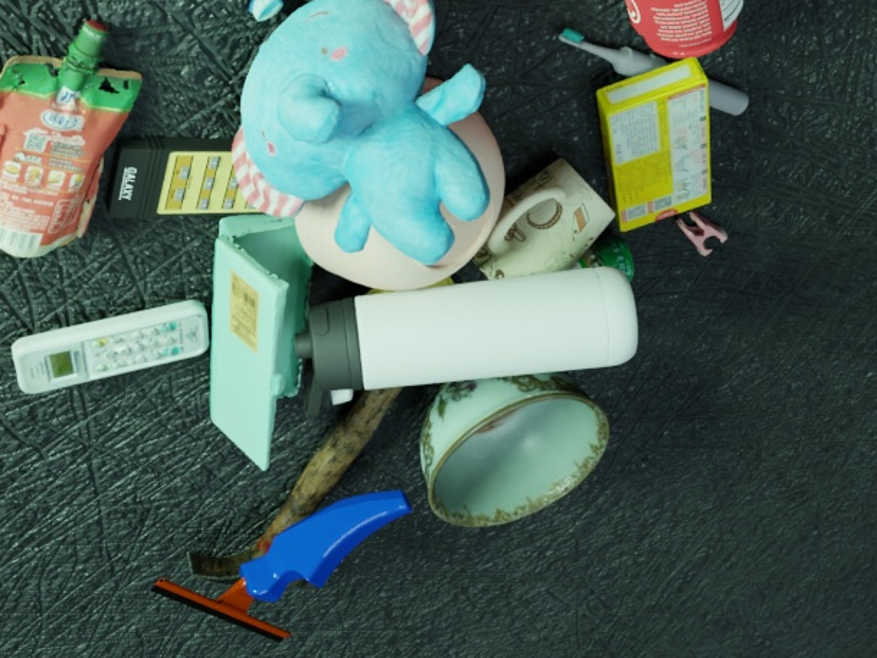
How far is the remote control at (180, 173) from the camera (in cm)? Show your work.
Edges: (109, 216), (258, 210)
Real size across the line of sight ≈ 9.8 cm
Size in pixels = √((258 - 109)² + (216 - 210)²) = 149 px
Focal length ≈ 1320 px
Depth = focal length · real size / size in pixels = 1320 · 9.8 / 149 = 86.8 cm
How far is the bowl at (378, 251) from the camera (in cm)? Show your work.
Edges: (308, 256), (501, 152)
Real size across the line of sight ≈ 14.5 cm
Size in pixels = √((501 - 308)² + (256 - 152)²) = 219 px
Depth = focal length · real size / size in pixels = 1320 · 14.5 / 219 = 87.4 cm
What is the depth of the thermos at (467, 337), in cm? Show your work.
Edges: (301, 352), (636, 305)
Real size across the line of sight ≈ 23.4 cm
Size in pixels = √((636 - 301)² + (352 - 305)²) = 338 px
Depth = focal length · real size / size in pixels = 1320 · 23.4 / 338 = 91.4 cm
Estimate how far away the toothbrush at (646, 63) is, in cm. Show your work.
Edges: (558, 35), (748, 106)
Real size across the line of sight ≈ 14.4 cm
Size in pixels = √((748 - 558)² + (106 - 35)²) = 203 px
Depth = focal length · real size / size in pixels = 1320 · 14.4 / 203 = 93.6 cm
